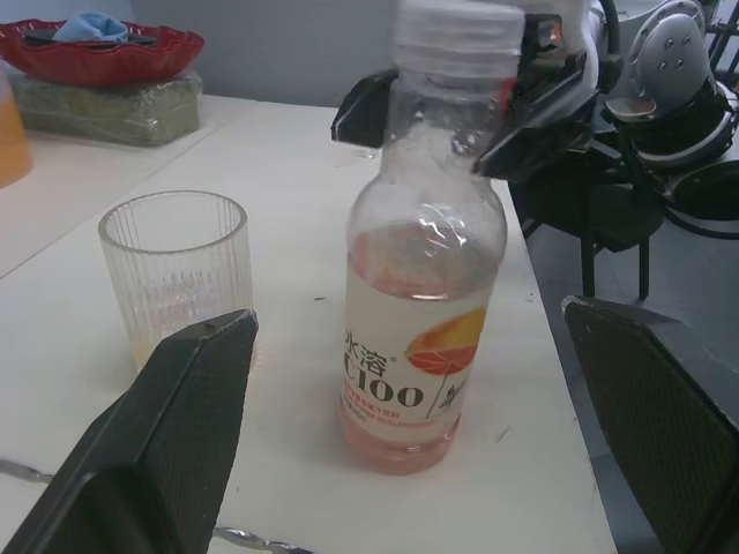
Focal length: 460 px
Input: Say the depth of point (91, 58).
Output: 0.479 meters.
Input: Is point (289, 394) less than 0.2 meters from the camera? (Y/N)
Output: N.
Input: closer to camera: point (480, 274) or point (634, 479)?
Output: Point (634, 479).
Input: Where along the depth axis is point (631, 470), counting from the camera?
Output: 0.076 meters.
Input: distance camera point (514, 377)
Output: 0.277 meters.
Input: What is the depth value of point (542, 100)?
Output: 0.165 meters.
